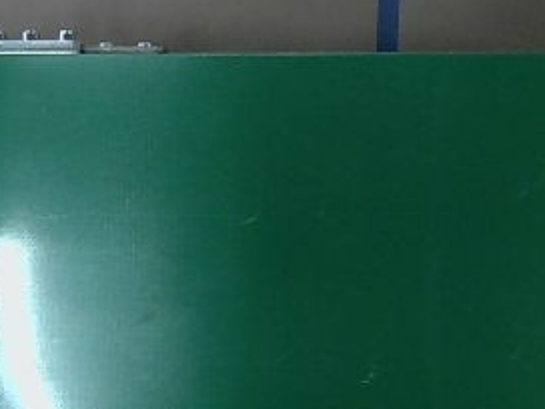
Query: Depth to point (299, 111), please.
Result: Looking through the camera, point (299, 111) is about 38.2 cm away.
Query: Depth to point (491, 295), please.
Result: Looking through the camera, point (491, 295) is about 38.9 cm away.
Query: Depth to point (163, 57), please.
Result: Looking through the camera, point (163, 57) is about 37.7 cm away.
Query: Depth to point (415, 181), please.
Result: Looking through the camera, point (415, 181) is about 38.6 cm away.
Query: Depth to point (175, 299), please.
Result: Looking through the camera, point (175, 299) is about 38.2 cm away.
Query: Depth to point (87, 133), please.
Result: Looking through the camera, point (87, 133) is about 37.6 cm away.
